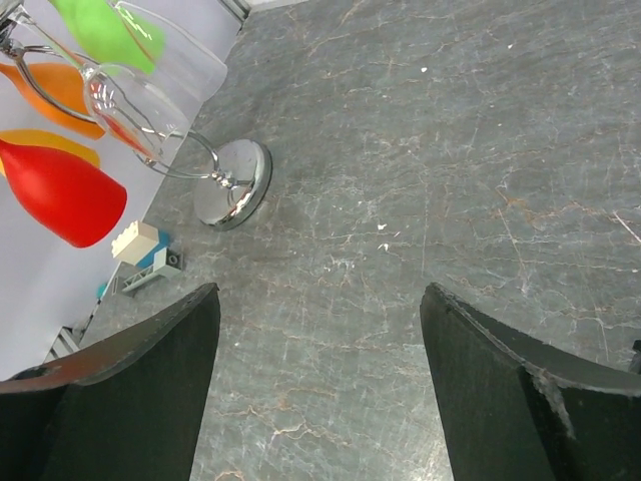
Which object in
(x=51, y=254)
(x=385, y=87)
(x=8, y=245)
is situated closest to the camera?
(x=385, y=87)

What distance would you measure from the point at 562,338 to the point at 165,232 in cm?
58.7

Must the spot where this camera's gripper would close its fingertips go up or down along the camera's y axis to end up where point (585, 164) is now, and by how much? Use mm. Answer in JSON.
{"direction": "up", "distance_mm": 81}

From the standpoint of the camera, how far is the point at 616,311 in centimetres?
30.9

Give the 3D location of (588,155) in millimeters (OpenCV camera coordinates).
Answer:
(227, -72, 361)

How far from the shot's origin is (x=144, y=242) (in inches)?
26.51

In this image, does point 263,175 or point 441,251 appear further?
point 263,175

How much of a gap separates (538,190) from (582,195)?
0.114 feet

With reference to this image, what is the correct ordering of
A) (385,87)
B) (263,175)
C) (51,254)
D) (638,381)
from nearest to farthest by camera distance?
(638,381) → (385,87) → (263,175) → (51,254)

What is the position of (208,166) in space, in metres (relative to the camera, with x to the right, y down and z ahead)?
(-0.175, -0.116, 0.682)

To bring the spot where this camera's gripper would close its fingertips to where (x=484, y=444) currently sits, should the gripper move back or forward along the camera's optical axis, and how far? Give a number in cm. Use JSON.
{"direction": "back", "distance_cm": 5.9}

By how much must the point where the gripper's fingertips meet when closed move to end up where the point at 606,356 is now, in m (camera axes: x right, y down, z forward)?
(0.203, 0.065, 0.153)

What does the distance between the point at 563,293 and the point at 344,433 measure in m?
0.227

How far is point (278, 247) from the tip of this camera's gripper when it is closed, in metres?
0.399

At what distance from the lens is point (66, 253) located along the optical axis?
0.789m

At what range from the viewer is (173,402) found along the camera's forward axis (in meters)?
0.102

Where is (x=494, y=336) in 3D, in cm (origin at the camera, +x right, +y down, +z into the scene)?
(3.8, 2.1, 9.5)

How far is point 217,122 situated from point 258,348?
429mm

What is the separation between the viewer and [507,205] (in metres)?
0.388

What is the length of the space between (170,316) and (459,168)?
37.8cm

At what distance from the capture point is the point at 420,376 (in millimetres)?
377

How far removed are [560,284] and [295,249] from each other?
11.41 inches

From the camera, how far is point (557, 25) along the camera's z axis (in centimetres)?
42.6

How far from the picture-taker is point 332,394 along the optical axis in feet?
1.384

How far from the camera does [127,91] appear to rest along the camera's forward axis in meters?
0.405

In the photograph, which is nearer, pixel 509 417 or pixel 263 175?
pixel 509 417
